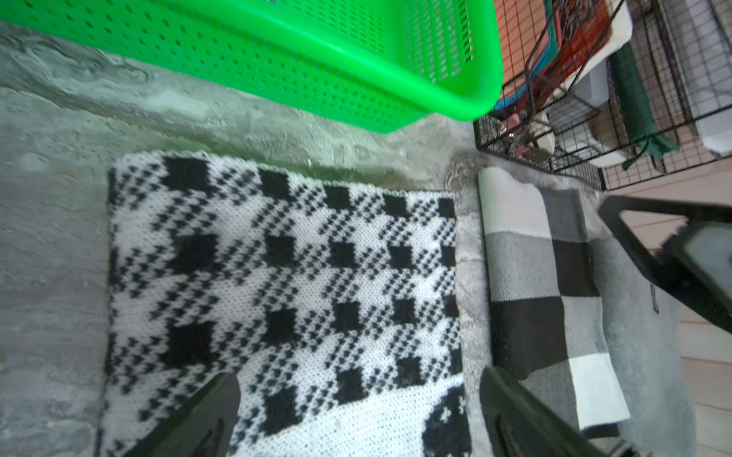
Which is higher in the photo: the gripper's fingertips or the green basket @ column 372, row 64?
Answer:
the green basket @ column 372, row 64
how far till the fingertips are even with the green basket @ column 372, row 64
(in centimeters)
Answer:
9.6cm
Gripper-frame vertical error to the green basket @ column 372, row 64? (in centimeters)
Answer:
10.2cm up
